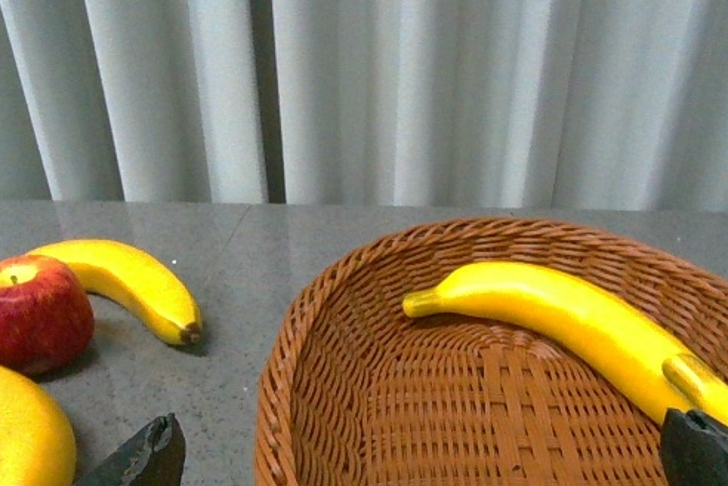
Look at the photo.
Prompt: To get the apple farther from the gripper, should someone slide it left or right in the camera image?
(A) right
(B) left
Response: (B) left

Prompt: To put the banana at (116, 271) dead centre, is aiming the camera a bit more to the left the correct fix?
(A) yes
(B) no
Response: (A) yes

